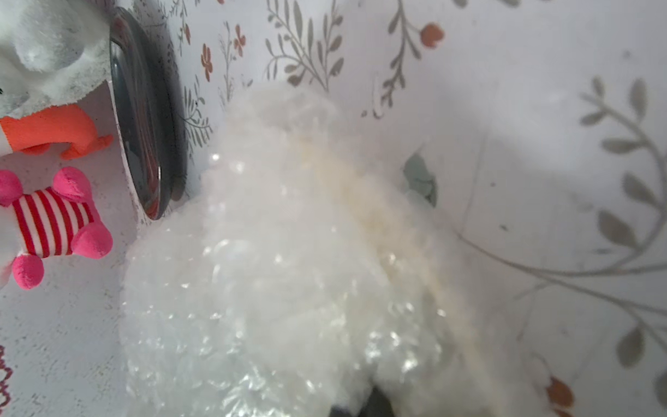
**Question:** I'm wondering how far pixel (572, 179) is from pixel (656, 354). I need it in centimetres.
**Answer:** 3.0 cm

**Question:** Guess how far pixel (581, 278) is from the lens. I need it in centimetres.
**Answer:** 6.5 cm

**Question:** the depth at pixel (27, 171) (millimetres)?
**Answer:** 485 mm

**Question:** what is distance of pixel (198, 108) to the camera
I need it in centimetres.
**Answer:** 22.6 cm

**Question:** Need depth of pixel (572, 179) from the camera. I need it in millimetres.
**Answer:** 62 mm

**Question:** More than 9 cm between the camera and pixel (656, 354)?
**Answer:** no

